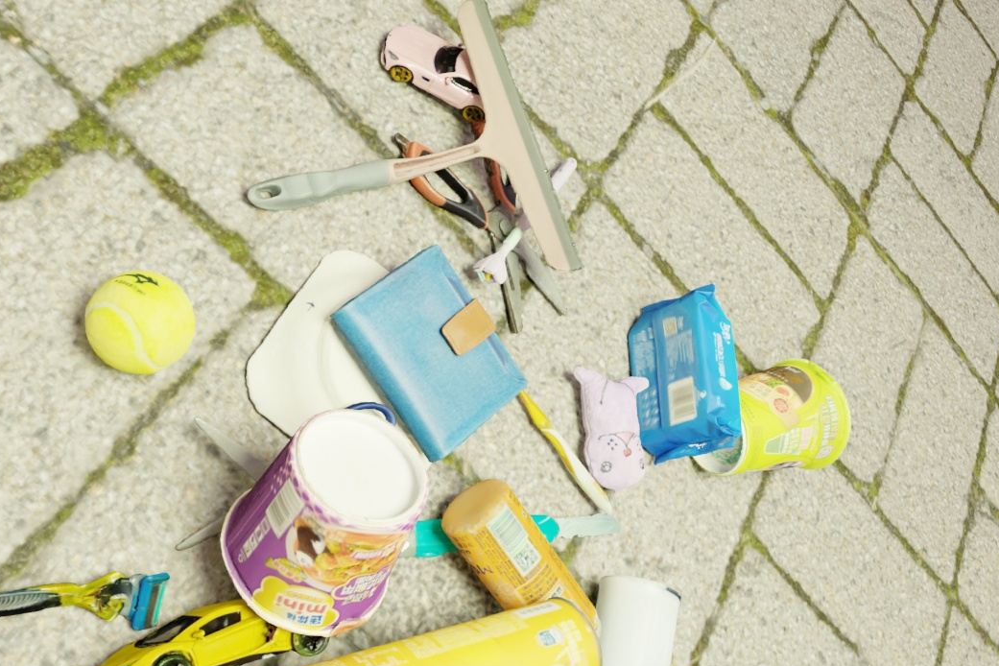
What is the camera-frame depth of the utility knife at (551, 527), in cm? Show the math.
Edge pixels: (409, 538), (619, 530)
Real size across the line of sight ~ 16.9 cm
Size in pixels = sqrt((619 - 409)**2 + (538 - 530)**2) = 210 px
Focal length ~ 880 px
Depth = focal length * real size / size in pixels = 880 * 16.9 / 210 = 70.8 cm
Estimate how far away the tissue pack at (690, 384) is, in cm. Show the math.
Edge pixels: (672, 298), (696, 456)
Real size across the line of sight ~ 14.6 cm
Size in pixels = sqrt((696 - 672)**2 + (456 - 298)**2) = 160 px
Depth = focal length * real size / size in pixels = 880 * 14.6 / 160 = 80.3 cm
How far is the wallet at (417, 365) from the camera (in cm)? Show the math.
Edge pixels: (381, 279), (481, 426)
Real size across the line of sight ~ 13.2 cm
Size in pixels = sqrt((481 - 381)**2 + (426 - 279)**2) = 178 px
Depth = focal length * real size / size in pixels = 880 * 13.2 / 178 = 65.3 cm
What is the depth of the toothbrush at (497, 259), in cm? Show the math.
Edge pixels: (577, 162), (478, 278)
Real size across the line of sight ~ 13.5 cm
Size in pixels = sqrt((577 - 478)**2 + (278 - 162)**2) = 153 px
Depth = focal length * real size / size in pixels = 880 * 13.5 / 153 = 77.6 cm
